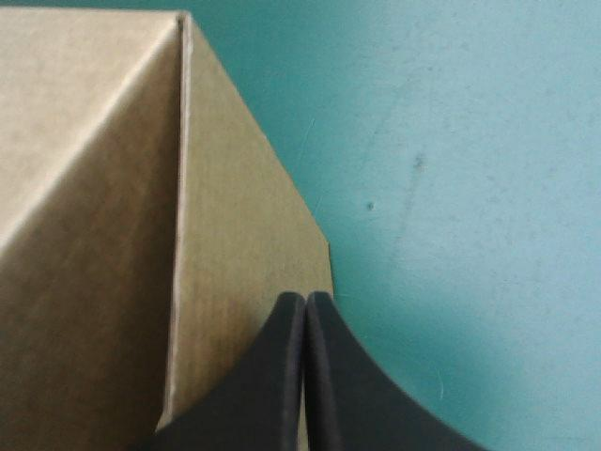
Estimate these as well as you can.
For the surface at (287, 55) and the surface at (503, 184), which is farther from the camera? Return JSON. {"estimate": "surface at (287, 55)"}
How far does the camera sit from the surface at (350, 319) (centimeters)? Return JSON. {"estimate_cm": 26}
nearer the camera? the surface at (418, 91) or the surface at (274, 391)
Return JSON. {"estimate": "surface at (274, 391)"}
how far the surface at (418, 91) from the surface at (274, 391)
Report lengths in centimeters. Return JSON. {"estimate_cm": 24}
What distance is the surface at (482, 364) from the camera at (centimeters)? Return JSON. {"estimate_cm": 24}
